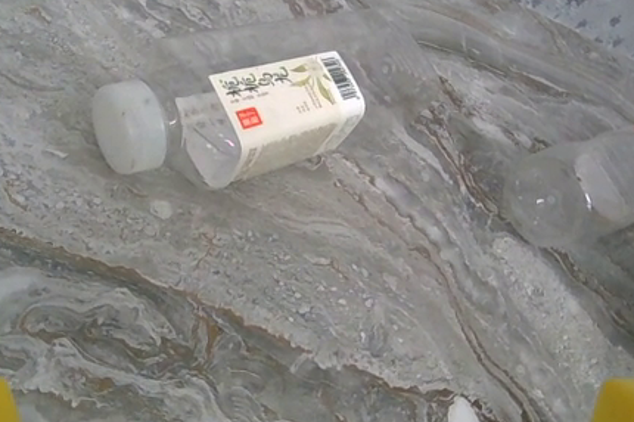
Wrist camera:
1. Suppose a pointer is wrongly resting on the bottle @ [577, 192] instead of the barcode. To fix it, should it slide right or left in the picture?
Left
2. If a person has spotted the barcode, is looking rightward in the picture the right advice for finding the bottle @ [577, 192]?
Yes
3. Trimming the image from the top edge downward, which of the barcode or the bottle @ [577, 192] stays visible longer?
The bottle
